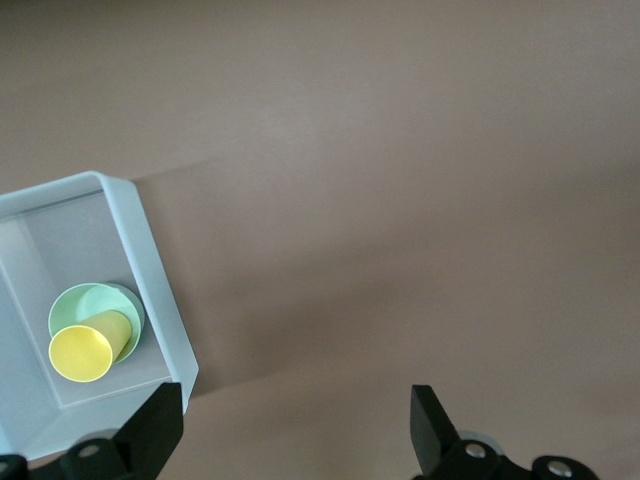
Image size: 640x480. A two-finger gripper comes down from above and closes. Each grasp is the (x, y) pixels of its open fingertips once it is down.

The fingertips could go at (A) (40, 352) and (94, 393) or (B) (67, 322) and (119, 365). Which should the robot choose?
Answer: B

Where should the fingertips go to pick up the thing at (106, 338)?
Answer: [[77, 314], [117, 368]]

